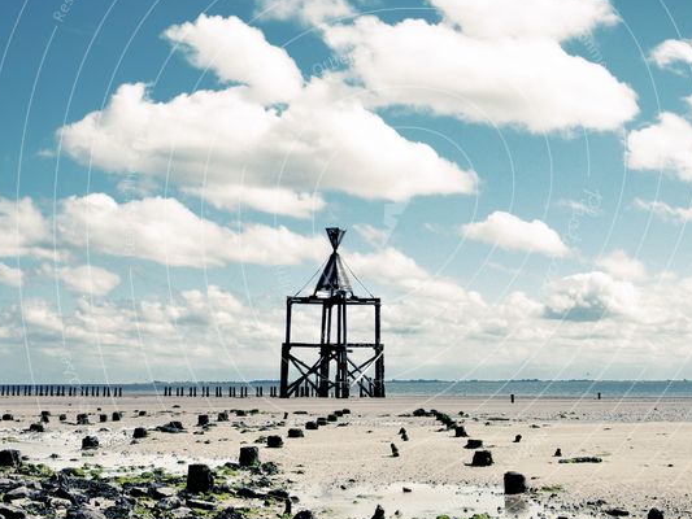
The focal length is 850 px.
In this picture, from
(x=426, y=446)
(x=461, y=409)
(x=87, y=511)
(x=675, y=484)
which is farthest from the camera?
(x=461, y=409)

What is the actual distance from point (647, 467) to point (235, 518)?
1164 cm

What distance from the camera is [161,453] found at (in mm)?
26394

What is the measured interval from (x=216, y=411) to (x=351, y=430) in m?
23.6

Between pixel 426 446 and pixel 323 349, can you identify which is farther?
pixel 323 349

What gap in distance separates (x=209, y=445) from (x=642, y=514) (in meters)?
17.5

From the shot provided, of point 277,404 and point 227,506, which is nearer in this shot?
point 227,506

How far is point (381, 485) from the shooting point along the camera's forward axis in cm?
1858

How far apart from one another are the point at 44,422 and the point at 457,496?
105 feet

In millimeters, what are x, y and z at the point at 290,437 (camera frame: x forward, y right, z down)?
(31583, -2034, 6581)

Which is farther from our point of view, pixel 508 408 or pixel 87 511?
pixel 508 408

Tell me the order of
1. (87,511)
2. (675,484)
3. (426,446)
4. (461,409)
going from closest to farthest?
(87,511), (675,484), (426,446), (461,409)

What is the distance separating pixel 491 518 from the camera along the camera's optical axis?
14339mm

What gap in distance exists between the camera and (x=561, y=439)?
30.5 metres

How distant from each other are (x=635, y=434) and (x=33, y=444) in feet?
73.6

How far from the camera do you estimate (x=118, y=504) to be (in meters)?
15.2

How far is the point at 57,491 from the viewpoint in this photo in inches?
626

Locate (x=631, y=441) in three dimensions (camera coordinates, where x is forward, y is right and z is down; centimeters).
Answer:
(2921, 995, 637)

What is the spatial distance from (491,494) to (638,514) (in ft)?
11.1

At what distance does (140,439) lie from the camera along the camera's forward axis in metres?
31.4

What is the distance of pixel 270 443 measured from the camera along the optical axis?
2760 cm

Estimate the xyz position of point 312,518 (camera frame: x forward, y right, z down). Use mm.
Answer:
(14285, -552, 4317)

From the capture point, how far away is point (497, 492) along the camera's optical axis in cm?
1753
